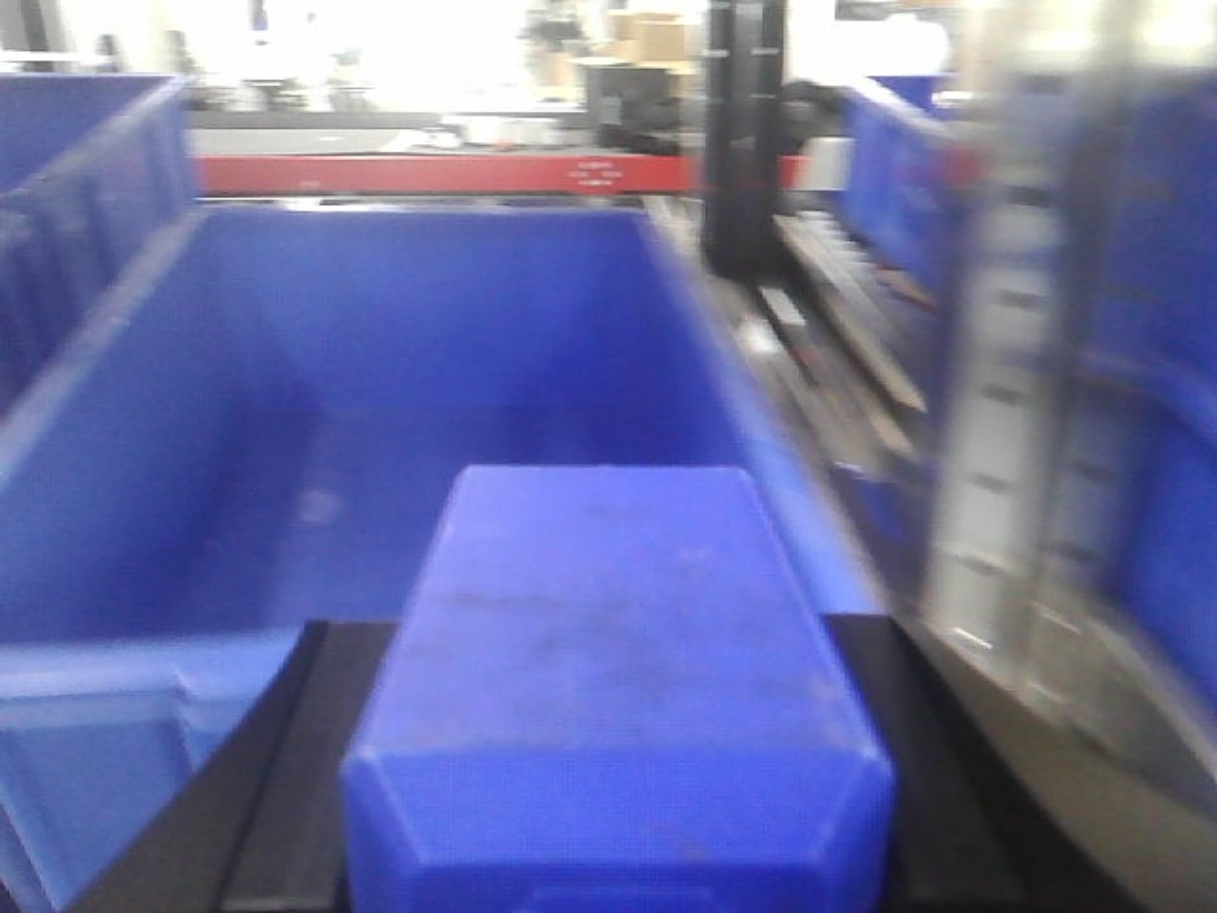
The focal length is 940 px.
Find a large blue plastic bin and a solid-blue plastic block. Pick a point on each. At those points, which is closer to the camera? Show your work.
Large blue plastic bin: pixel (96, 166), depth ≈ 83.7 cm
Solid-blue plastic block: pixel (615, 721), depth ≈ 7.3 cm
Compare the depths: 7.3 < 83.7
Answer: solid-blue plastic block
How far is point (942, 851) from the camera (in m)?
0.07
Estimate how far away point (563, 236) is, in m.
0.73
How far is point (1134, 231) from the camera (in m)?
0.46
